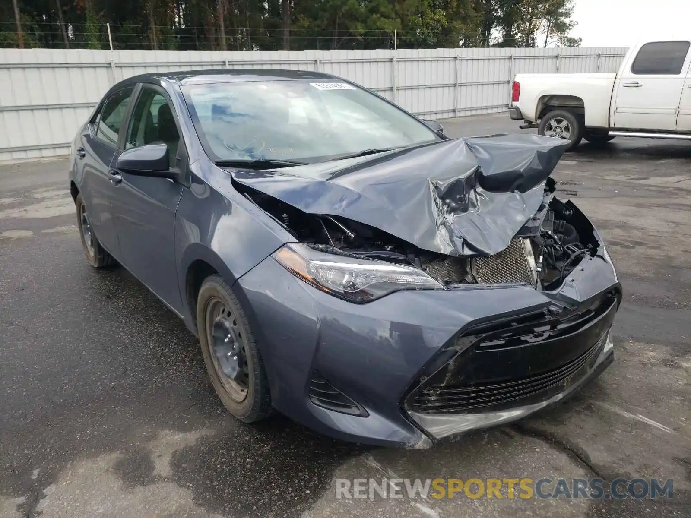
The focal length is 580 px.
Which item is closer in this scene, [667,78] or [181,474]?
[181,474]

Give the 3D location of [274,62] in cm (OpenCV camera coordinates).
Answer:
(-187, -520, 1539)

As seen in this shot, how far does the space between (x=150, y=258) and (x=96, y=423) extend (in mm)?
977

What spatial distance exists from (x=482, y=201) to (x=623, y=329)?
1548 mm

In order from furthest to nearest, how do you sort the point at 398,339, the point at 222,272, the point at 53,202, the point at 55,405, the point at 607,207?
the point at 53,202, the point at 607,207, the point at 55,405, the point at 222,272, the point at 398,339

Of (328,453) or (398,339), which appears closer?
(398,339)

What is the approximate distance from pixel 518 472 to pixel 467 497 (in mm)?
269

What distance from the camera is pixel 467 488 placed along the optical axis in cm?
230

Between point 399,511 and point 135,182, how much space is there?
2.38 meters

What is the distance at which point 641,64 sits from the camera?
9.77 m

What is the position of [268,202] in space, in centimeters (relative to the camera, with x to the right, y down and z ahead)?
(-35, -26, 265)

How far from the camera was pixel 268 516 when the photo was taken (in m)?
2.19

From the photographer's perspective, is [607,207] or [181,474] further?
[607,207]

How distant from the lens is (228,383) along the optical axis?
9.27 ft

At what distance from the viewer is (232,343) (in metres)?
2.69

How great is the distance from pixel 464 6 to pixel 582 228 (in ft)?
127

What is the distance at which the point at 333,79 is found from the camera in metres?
4.16

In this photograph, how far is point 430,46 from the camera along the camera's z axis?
32844mm

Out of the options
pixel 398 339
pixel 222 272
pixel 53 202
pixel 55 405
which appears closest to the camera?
pixel 398 339

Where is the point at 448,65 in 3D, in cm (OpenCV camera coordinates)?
(329, -617, 1859)

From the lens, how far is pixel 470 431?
224cm

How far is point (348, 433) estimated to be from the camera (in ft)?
7.25

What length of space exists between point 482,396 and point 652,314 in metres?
2.23
